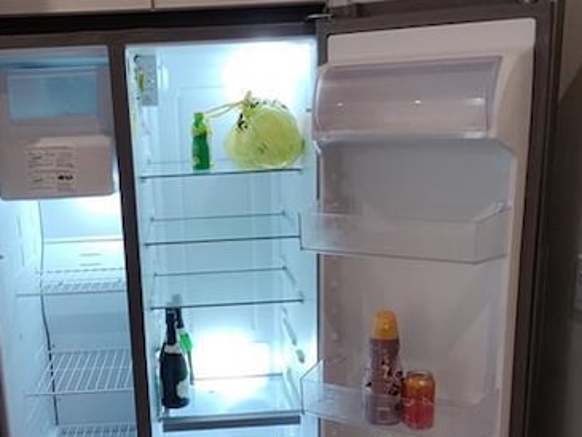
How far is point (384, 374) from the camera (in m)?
1.806
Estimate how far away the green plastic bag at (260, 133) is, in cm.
203.3
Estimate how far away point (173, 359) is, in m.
2.383
